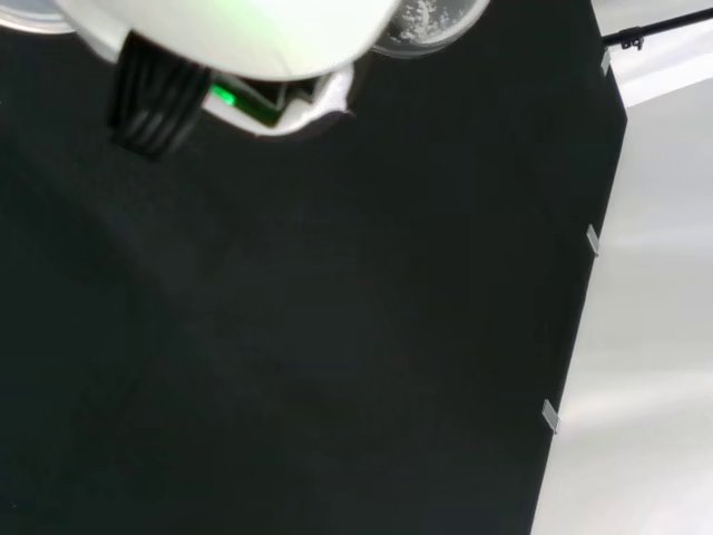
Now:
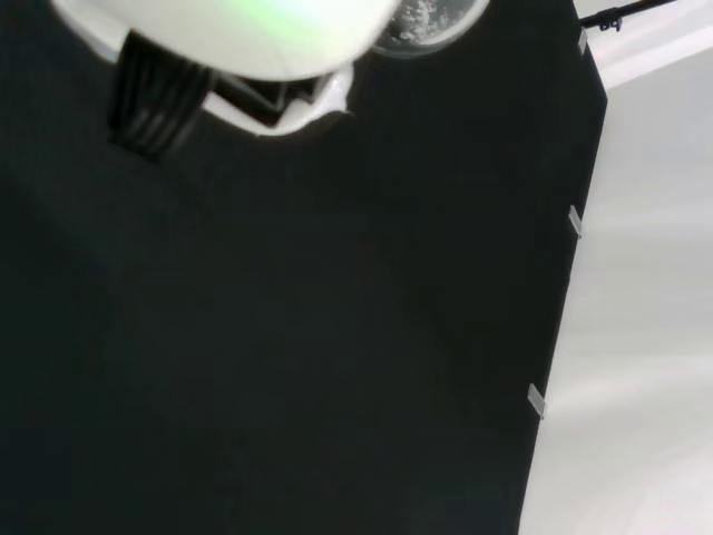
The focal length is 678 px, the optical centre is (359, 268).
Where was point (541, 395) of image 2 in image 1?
[555, 410]
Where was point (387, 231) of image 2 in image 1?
[414, 253]
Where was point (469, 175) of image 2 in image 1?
[493, 197]
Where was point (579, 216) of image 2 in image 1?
[597, 235]
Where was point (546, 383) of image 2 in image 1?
[560, 399]
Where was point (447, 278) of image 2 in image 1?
[469, 297]
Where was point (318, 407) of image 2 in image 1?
[347, 423]
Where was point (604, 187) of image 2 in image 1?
[621, 206]
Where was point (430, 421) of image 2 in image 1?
[450, 436]
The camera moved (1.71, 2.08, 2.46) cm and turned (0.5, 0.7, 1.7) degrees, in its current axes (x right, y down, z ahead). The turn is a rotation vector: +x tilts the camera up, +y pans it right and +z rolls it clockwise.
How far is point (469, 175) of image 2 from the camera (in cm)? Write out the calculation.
Same point in image 1: (493, 197)
Lens distortion: small
With the camera's turn undone = (493, 197) rotated by (-0.5, -0.7, -1.7) degrees = (482, 199)
Shift in y = 199 − 175 = 24 px
Pixels from centre = 199 − 268 = -69 px
Depth = (focal length × move down − pixels from centre × move ahead) ÷ shift = (678 × 2.08 − (-69) × 2.46) ÷ 24 = (1410.24 − (-169.74)) ÷ 24 = 1579.98 ÷ 24 = 65.8 cm
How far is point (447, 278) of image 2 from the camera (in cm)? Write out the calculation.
Same point in image 1: (469, 297)
Lens distortion: small
With the camera's turn undone = (469, 297) rotated by (-0.5, -0.7, -1.7) degrees = (461, 300)
Shift in y = 300 − 278 = 22 px
Pixels from centre = 300 − 268 = 32 px
Depth = (focal length × move down − pixels from centre × move ahead) ÷ shift = (678 × 2.08 − 32 × 2.46) ÷ 22 = (1410.24 − 78.72) ÷ 22 = 1331.52 ÷ 22 = 60.5 cm
